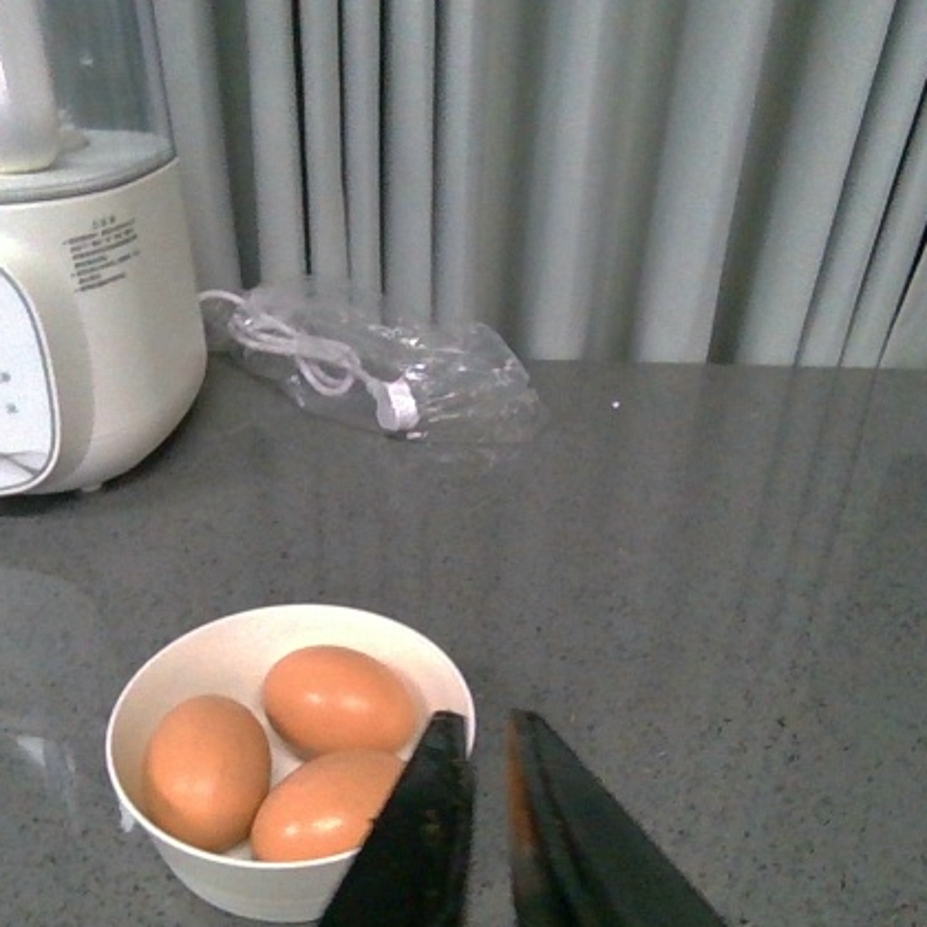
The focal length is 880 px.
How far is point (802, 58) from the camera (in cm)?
59.1
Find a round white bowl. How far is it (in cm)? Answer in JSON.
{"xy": [228, 654], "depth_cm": 32.6}
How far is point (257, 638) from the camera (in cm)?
33.1
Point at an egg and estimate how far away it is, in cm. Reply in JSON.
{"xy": [208, 749], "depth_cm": 27.9}
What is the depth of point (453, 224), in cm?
64.4
